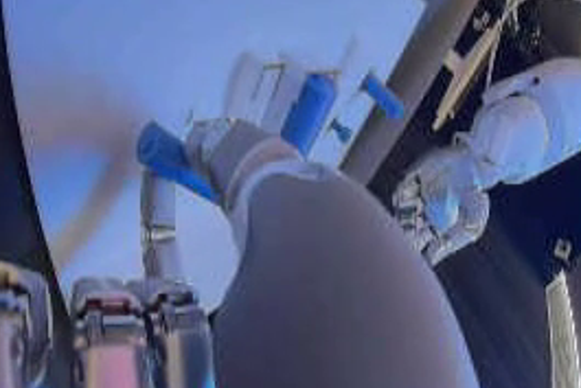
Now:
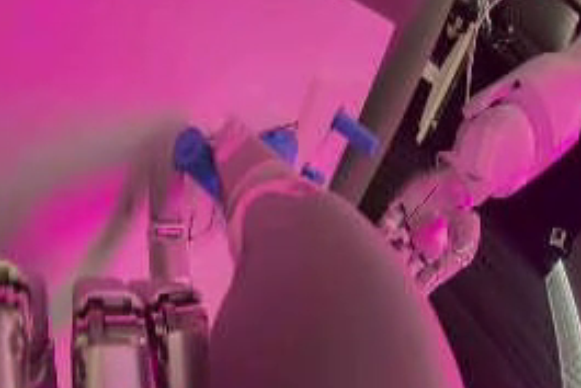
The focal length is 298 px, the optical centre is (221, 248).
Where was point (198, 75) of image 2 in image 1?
[259, 10]
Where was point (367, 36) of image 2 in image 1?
[400, 9]
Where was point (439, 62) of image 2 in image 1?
[463, 52]
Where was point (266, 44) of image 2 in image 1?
out of view
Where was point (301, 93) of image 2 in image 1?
[338, 48]
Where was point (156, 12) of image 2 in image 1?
out of view
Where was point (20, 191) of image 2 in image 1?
[101, 80]
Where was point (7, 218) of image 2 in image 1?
[85, 104]
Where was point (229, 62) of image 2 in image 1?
[285, 5]
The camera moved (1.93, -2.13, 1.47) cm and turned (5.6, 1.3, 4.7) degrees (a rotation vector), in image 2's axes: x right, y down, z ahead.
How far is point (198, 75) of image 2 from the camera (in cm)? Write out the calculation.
Match in image 1: (259, 10)
Lens distortion: too large to triangulate
Depth by eye ≈ 12.6 cm
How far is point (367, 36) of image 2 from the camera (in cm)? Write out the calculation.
Match in image 1: (400, 9)
Lens distortion: too large to triangulate
Depth by eye ≈ 23.8 cm
